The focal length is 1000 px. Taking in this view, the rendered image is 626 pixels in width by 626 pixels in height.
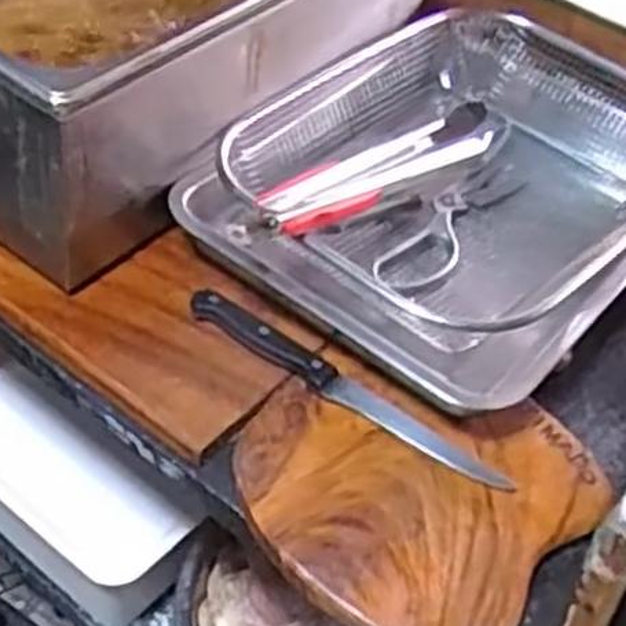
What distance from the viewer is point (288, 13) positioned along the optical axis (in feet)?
2.425

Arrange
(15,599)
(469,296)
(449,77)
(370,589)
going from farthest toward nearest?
(15,599) > (449,77) > (469,296) > (370,589)

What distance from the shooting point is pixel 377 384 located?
68.5 centimetres

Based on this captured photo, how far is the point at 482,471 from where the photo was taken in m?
0.643

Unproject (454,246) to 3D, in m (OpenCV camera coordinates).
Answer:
(0.108, -0.050, 0.781)

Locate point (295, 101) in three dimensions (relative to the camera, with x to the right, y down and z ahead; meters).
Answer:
(-0.015, -0.168, 0.804)

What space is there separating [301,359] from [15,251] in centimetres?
21.9

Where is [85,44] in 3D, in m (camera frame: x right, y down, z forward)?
(-0.167, -0.196, 0.732)

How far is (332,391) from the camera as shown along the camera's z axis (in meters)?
0.668

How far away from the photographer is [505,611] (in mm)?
577

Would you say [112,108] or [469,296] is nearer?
[112,108]

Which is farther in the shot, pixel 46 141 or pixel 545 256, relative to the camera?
pixel 545 256

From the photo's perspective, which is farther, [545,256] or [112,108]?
[545,256]

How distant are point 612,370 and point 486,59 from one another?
1.057ft

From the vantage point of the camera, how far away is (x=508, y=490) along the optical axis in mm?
637

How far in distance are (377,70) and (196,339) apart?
32.4 cm

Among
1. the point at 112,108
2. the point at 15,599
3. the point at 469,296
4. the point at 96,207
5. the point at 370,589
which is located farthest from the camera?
the point at 15,599

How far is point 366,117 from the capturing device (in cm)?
89.3

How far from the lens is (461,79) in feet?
3.118

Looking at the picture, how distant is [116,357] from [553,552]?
0.312 metres

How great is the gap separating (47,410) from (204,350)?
1.114ft

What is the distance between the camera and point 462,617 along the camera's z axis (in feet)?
1.857

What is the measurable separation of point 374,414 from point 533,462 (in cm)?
10.7
